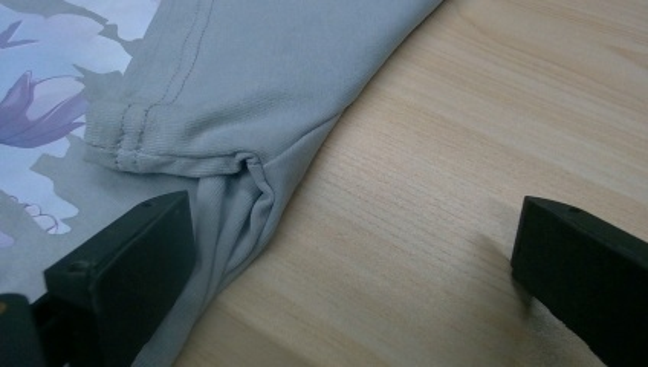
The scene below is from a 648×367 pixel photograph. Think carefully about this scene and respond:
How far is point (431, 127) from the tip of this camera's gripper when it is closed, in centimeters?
4.1

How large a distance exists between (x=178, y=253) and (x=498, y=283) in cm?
8.6

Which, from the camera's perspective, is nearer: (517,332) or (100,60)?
(517,332)

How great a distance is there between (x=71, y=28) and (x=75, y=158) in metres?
0.07

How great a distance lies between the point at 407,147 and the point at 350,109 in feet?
0.08

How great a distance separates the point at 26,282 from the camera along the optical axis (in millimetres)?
84

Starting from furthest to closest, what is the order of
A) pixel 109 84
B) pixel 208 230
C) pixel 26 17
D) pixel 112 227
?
pixel 26 17, pixel 109 84, pixel 208 230, pixel 112 227

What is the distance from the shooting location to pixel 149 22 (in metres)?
0.13

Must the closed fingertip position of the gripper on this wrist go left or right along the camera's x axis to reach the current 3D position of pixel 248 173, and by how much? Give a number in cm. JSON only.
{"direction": "left", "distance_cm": 3.0}

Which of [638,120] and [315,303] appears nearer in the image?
[315,303]

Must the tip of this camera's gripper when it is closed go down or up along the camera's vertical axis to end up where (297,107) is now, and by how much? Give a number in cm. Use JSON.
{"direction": "up", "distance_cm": 2.9}

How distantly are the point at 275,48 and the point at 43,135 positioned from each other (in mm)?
78

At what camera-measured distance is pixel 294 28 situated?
0.382ft

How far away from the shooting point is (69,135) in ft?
0.34

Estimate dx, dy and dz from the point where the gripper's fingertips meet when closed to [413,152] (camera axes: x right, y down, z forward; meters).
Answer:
(0.022, -0.017, 0.002)

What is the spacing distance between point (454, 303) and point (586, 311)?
33 mm

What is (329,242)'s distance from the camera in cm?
10.0

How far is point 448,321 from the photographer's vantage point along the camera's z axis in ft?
0.30

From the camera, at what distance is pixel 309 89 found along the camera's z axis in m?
0.10

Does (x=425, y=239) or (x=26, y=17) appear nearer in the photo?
(x=425, y=239)

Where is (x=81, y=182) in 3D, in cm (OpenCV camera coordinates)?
(-7.0, 0.0, 9.6)

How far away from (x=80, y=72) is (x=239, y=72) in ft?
0.20

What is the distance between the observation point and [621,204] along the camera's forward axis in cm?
10.6

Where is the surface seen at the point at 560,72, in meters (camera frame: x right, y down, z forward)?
(0.094, -0.044, 0.132)

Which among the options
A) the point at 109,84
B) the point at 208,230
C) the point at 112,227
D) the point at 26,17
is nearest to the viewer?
the point at 112,227

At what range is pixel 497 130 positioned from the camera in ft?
0.39

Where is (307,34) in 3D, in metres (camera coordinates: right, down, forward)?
(-0.005, -0.051, 0.115)
